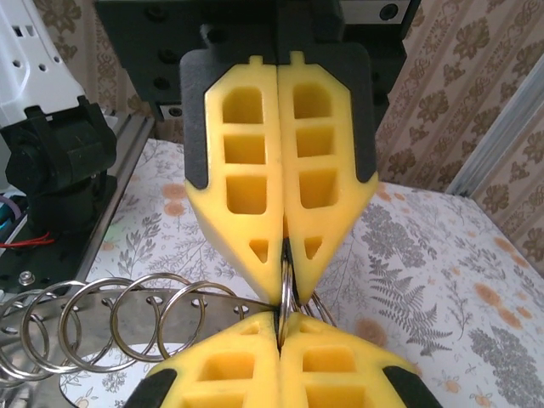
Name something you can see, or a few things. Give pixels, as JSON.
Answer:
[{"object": "keyring", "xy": [111, 326]}]

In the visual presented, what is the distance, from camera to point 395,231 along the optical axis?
568 millimetres

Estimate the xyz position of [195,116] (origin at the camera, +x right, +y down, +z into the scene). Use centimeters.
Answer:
(-2.1, -2.3, 8.8)

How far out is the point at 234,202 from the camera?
0.093 metres

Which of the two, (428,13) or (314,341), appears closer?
(314,341)

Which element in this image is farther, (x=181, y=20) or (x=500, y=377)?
(x=500, y=377)

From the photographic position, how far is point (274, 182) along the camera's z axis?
3.40 inches

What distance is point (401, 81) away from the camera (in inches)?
25.69

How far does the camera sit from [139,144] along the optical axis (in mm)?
570

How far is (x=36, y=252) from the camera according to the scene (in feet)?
1.138

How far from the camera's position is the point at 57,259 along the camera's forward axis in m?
0.347

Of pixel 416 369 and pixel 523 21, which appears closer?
pixel 416 369

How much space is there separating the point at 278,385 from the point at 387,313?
1.319 feet

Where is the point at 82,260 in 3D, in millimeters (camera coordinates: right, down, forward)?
(-211, 62, 362)

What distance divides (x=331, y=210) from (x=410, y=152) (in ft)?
2.445

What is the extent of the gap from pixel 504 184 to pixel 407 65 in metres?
0.352

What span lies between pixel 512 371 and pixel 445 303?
102 mm

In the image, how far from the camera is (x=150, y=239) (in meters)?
0.413
